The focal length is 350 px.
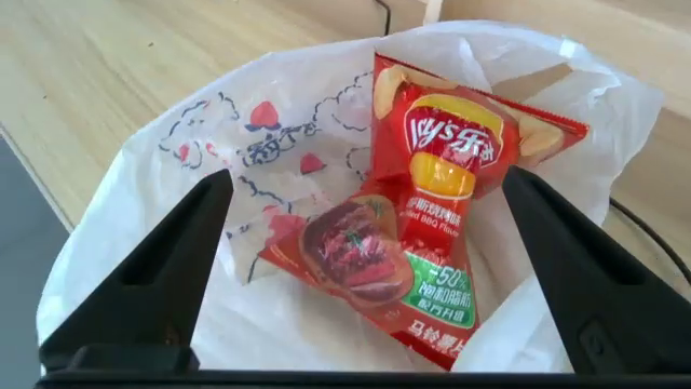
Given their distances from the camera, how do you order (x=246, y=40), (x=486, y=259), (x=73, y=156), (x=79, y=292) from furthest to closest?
1. (x=246, y=40)
2. (x=73, y=156)
3. (x=486, y=259)
4. (x=79, y=292)

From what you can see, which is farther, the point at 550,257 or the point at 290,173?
the point at 290,173

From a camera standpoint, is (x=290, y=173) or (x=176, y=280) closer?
(x=176, y=280)

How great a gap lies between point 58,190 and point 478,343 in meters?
0.379

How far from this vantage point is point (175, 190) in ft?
0.657

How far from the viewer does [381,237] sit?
20.9 cm

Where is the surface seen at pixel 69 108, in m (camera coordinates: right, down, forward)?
(-0.304, -0.093, 0.388)

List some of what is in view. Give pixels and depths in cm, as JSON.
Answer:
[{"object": "shopping bag", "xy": [106, 246], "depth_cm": 16.0}, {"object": "chips", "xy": [420, 238], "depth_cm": 19.9}]

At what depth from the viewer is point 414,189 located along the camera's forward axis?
214 mm

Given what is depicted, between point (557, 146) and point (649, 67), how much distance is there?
0.226m

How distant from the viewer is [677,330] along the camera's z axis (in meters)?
0.064

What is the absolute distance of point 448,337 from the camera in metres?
0.196

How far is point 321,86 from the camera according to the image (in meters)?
0.283

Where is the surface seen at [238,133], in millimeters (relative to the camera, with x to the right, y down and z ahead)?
(-80, -45, 267)

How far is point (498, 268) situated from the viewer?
268 mm

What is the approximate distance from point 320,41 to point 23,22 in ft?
1.335

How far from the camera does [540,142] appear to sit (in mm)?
242

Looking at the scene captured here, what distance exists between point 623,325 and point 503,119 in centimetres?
18.7
